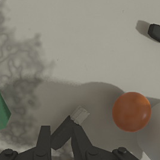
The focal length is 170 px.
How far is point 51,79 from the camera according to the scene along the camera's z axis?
16.1 centimetres

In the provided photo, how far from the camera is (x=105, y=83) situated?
6.82 inches

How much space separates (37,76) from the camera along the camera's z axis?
0.158 metres

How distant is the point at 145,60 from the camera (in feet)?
0.582

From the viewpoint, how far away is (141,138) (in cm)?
18.7
